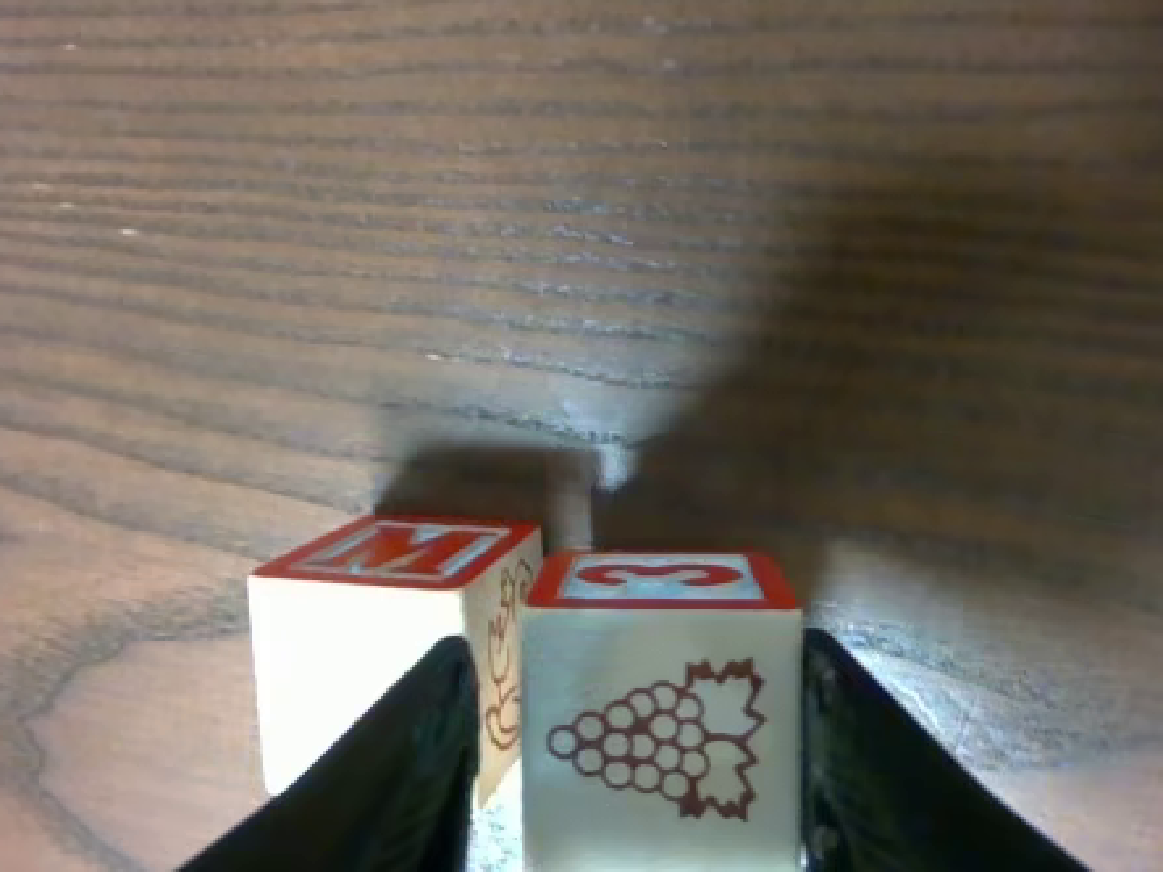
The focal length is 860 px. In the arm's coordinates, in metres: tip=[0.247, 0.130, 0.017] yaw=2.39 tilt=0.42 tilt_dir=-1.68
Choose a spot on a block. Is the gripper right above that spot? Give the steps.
Block: at (660, 631)
Spot straight below the gripper: (617, 708)
Error right in the image ≈ 0.006 m
Error up in the image ≈ 0.013 m
Image right, in the arm's axes = (cos(yaw), sin(yaw)) = (cos(2.39), sin(2.39)) = (-0.731, 0.683)
Image up, in the arm's axes = (-sin(yaw), cos(yaw)) = (-0.683, -0.731)
Move = error right × image right + error up × image up = 0.006 × (-0.731, 0.683) + 0.013 × (-0.683, -0.731) = (-0.013, -0.005) m
Goal = tip + move = (0.247, 0.130) + (-0.013, -0.005) = (0.234, 0.125) m
Distance to move = √((-0.013)² + (-0.005)²) = 0.014 m
Lined up (within 0.02 m)? 0.014 < 0.02, so yes
